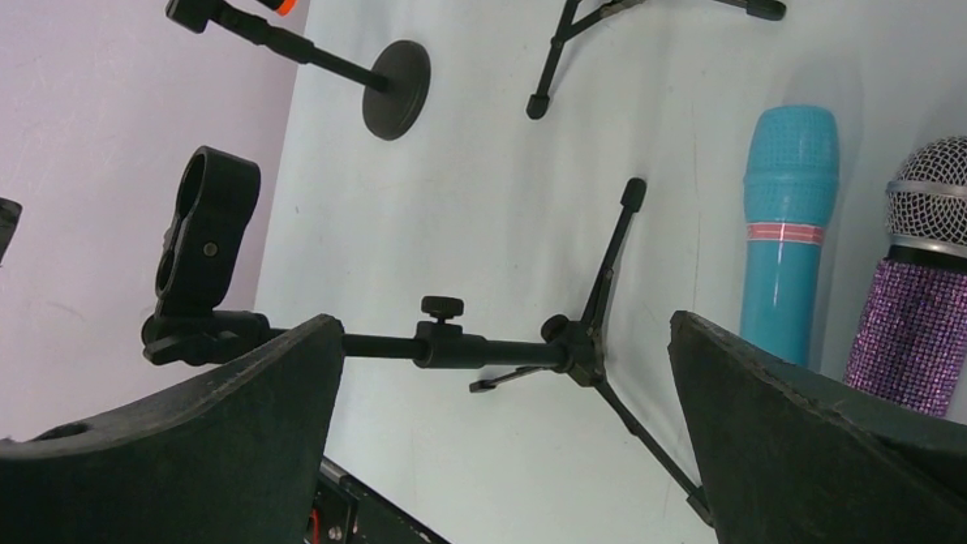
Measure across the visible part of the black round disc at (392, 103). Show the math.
Actual span ≈ 10.7 cm
Edge pixels: (382, 137), (412, 41)
Apparent span = √((412 - 382)² + (137 - 41)²) = 101 px
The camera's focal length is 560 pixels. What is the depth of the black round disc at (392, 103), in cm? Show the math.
Depth = focal length × actual span / apparent span = 560 × 10.7 / 101 = 59.3 cm
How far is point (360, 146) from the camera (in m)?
0.67
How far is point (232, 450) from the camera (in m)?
0.09
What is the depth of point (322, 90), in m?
0.76
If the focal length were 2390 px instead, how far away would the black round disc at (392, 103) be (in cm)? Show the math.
Depth = focal length × actual span / apparent span = 2390 × 10.7 / 101 = 253.2 cm
